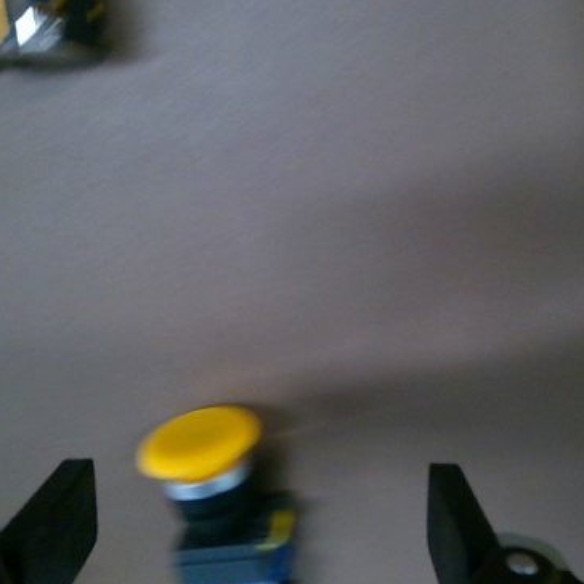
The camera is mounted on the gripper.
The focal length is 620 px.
Relative to the gripper, the yellow-capped button located at (202, 443) is on the left.
Along the tool axis, the yellow-capped button located at (202, 443) sits beyond the tool tip by 43 millimeters.
